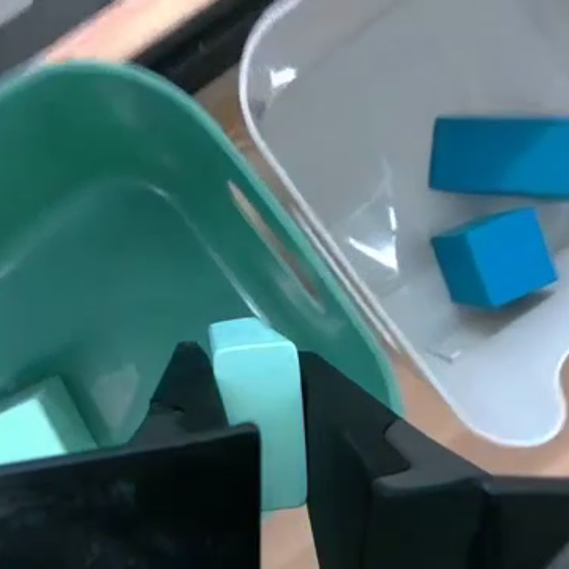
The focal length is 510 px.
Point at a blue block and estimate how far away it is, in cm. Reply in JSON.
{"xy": [535, 157], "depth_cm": 20.0}
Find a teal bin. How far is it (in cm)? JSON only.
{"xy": [49, 247], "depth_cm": 19.8}
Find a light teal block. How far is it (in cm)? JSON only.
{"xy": [256, 369], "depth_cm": 8.9}
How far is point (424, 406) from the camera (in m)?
0.223
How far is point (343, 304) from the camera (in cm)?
13.2
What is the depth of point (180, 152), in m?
0.158
